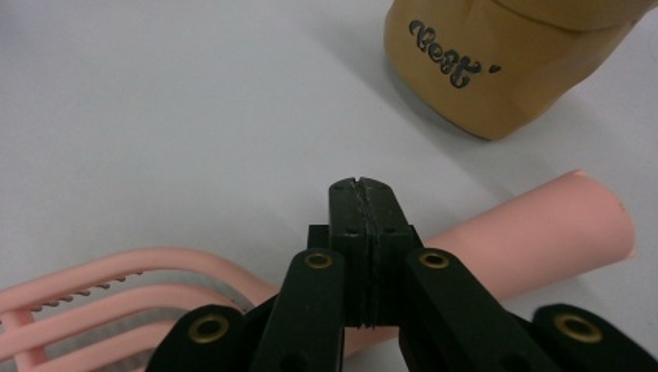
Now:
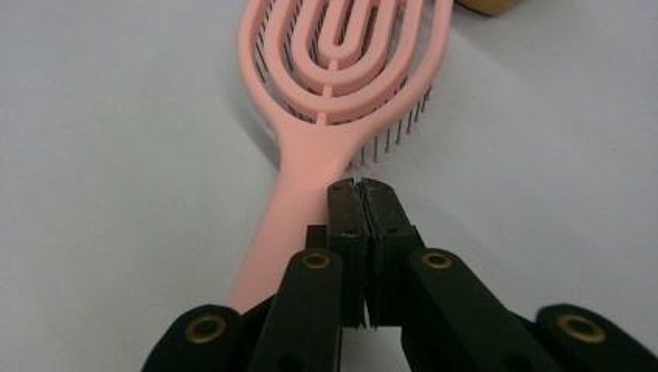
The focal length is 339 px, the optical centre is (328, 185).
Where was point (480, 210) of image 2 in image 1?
out of view
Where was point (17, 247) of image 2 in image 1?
out of view
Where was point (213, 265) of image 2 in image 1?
out of view
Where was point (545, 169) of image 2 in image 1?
hidden
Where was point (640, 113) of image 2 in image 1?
out of view
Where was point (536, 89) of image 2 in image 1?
hidden
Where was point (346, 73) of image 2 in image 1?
hidden
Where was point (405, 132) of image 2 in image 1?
hidden
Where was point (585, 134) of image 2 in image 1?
[613, 299]
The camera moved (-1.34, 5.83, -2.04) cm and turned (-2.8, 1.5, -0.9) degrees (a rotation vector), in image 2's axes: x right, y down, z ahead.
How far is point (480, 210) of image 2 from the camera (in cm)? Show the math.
Same point in image 1: out of view, so can't triangulate
Depth: about 12.9 cm
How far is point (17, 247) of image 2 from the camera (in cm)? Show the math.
Same point in image 1: out of view, so can't triangulate
Depth: about 11.6 cm
